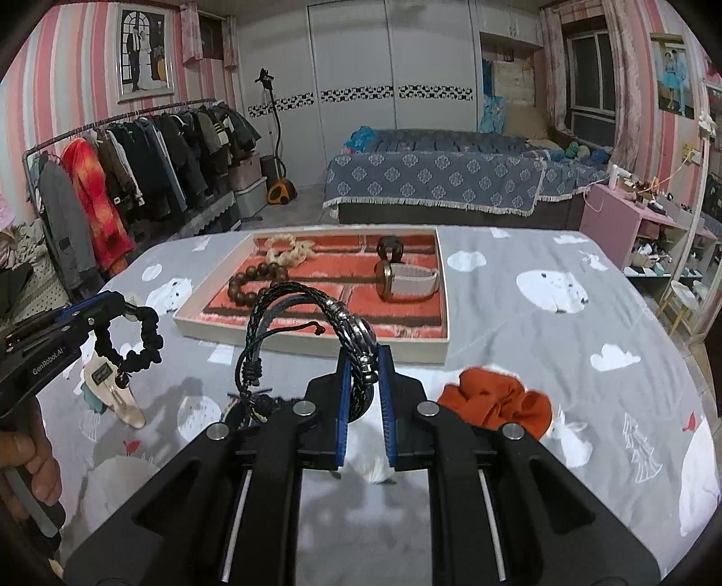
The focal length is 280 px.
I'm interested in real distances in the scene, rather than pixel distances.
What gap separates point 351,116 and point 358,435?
357.2cm

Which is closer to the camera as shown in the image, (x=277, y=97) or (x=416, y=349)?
(x=416, y=349)

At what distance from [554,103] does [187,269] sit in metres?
3.701

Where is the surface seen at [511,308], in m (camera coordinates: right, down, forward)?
(0.182, 0.026, 0.303)

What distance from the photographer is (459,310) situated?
31.6 centimetres

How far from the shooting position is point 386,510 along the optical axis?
0.497 ft

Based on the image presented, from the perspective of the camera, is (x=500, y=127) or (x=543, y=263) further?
(x=500, y=127)

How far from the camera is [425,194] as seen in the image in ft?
4.900

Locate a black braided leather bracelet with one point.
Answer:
(307,325)

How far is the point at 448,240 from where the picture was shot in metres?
0.461

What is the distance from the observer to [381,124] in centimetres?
302.4

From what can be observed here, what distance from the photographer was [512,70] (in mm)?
2350

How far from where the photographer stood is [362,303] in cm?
34.8

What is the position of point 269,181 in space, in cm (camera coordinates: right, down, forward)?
(-112.1, -129.6, 313.6)

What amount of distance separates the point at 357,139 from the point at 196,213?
1697 millimetres

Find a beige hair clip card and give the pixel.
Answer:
(113, 387)

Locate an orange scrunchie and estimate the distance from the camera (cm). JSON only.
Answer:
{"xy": [496, 403], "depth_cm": 16.9}

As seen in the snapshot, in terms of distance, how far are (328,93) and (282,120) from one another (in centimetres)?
69.6

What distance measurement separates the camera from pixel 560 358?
9.13 inches

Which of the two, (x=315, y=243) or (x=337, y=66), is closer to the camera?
(x=315, y=243)
